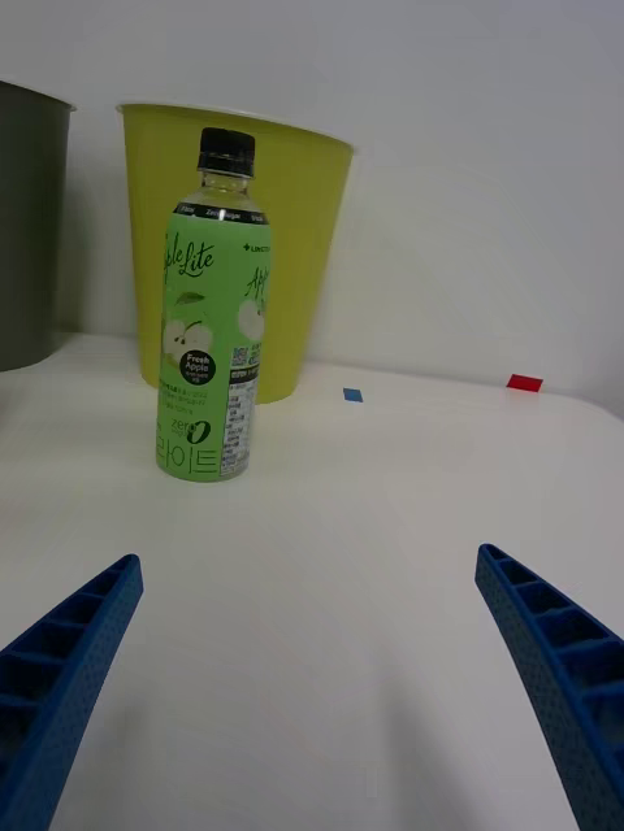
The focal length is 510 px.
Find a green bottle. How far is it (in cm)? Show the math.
Pixel: (217, 255)
Edges: (207, 481), (222, 130)
Size in pixels = √((222 - 207)² + (481 - 130)²) = 351 px
Real size ≈ 20.7 cm
Depth = focal length × real size / size in pixels = 510 × 20.7 / 351 = 30.1 cm
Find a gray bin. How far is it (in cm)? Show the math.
Pixel: (33, 136)
Edges: (35, 92), (35, 361)
Size in pixels = 361 - 92 = 269 px
Real size ≈ 22.8 cm
Depth = focal length × real size / size in pixels = 510 × 22.8 / 269 = 43.2 cm
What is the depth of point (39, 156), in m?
0.414
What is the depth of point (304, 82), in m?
0.521
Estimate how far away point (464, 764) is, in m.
0.184
